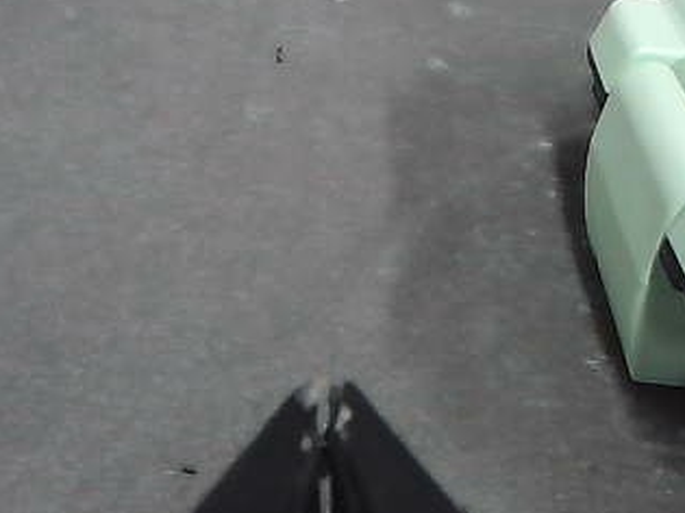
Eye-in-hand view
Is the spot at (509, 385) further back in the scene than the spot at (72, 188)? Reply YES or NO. NO
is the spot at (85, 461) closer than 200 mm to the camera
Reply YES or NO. NO
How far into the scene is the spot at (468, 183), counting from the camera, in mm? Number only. 384
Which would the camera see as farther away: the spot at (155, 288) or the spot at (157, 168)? spot at (157, 168)
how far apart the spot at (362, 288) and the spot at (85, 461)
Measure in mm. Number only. 108
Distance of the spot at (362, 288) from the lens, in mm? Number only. 325
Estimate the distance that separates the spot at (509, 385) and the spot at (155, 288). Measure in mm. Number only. 113
